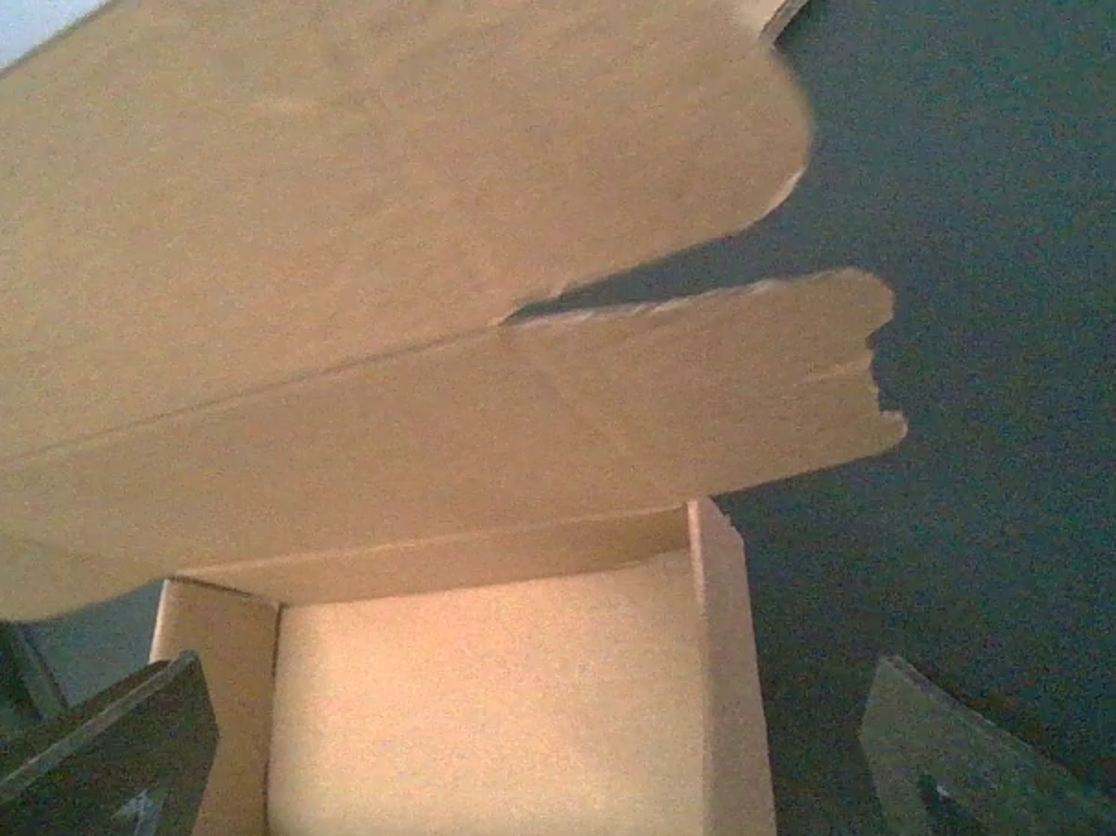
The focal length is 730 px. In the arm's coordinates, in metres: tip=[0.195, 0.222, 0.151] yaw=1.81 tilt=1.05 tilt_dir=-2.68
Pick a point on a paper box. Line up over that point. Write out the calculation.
Paper box: pixel (244, 235)
Going straight down, the gripper lands at: (705, 795)
Gap right in the picture ≈ -0.018 m
Gap up in the picture ≈ 0.045 m
Picture right, in the arm's axes = (cos(yaw), sin(yaw)) = (cos(1.81), sin(1.81)) = (-0.237, 0.972)
Picture up, in the arm's axes = (-sin(yaw), cos(yaw)) = (-0.972, -0.237)
Move = gap right × picture right + gap up × picture up = -0.018 × (-0.237, 0.972) + 0.045 × (-0.972, -0.237) = (-0.039, -0.028) m
Goal = tip + move = (0.195, 0.222) + (-0.039, -0.028) = (0.156, 0.194) m
Distance to move = √((-0.039)² + (-0.028)²) = 0.048 m
Lined up before the move (within 0.02 m)? 0.048 ≥ 0.02, so no
